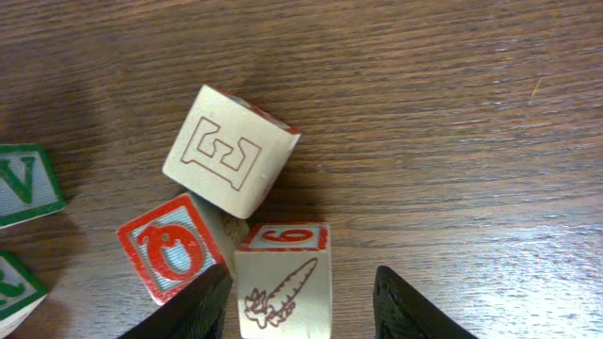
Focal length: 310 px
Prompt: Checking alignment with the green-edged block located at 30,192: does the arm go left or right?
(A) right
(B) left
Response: (B) left

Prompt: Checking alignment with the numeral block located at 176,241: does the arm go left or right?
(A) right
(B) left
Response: (B) left

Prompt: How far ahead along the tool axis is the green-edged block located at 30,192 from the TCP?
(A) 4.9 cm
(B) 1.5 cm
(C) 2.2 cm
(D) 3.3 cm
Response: (D) 3.3 cm

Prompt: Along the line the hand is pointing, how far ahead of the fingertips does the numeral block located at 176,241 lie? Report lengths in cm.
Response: 0.6 cm.

